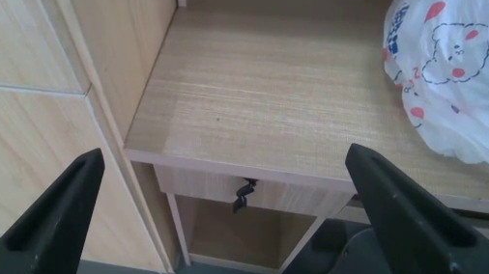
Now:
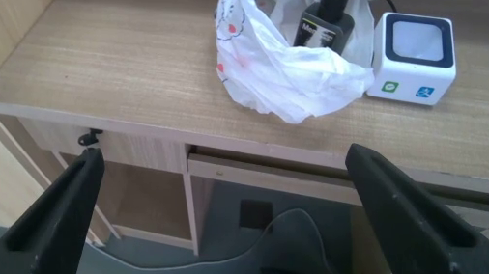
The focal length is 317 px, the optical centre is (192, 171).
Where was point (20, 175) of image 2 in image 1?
[128, 217]
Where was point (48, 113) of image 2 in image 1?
[211, 164]
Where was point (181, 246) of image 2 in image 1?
[256, 272]
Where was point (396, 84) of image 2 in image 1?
out of view
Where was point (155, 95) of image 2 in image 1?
[329, 142]
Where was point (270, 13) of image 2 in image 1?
hidden
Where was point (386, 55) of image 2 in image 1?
out of view
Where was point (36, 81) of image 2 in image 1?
[185, 125]
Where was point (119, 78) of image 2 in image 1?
[280, 121]
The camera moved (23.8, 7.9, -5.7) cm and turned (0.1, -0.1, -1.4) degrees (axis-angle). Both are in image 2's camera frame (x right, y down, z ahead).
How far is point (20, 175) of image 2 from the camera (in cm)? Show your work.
Same point in image 1: (128, 217)
Lens distortion: small
Without the rotation = (128, 217) rotated by (-0.1, 0.1, 1.4) degrees = (127, 216)
Shift in x = 127 - 20 = 107 px
Pixels from centre = 127 - 192 = -65 px
Depth = (focal length · move right - pixels from centre · move ahead) / shift = (317 · 23.8 - (-65) · (-5.7)) / 107 = (7544.6 - 370.5) / 107 = 7174.1 / 107 = 67.0 cm
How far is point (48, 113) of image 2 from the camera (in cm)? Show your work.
Same point in image 1: (211, 164)
Lens distortion: small
Without the rotation = (211, 164) rotated by (-0.1, 0.1, 1.4) degrees = (212, 165)
Shift in x = 212 - 48 = 164 px
Pixels from centre = 212 - 192 = 20 px
Depth = (focal length · move right - pixels from centre · move ahead) / shift = (317 · 23.8 - 20 · (-5.7)) / 164 = (7544.6 - (-114)) / 164 = 7658.6 / 164 = 46.7 cm
